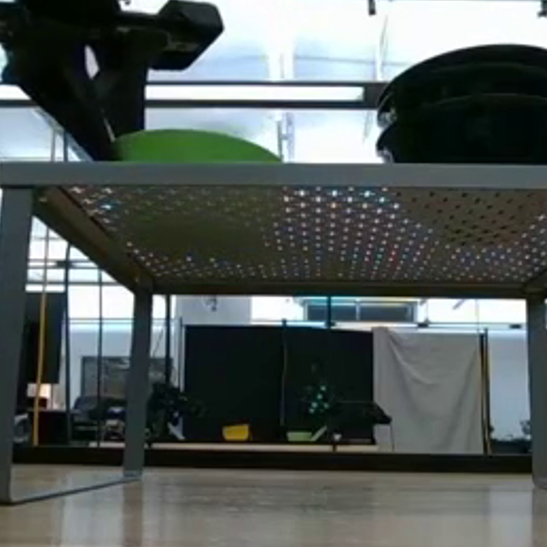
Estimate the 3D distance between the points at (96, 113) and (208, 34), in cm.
11.2
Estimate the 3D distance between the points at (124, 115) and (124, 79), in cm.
2.0
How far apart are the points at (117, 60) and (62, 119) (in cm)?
5.0
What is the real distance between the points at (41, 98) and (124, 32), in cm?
6.2
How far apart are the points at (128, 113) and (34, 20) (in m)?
0.068
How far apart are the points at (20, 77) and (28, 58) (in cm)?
2.0
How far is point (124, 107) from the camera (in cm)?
41.1
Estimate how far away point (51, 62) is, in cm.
38.9
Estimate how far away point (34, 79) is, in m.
0.395
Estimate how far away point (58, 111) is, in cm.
39.7
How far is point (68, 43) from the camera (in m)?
0.370
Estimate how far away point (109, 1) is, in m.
0.405
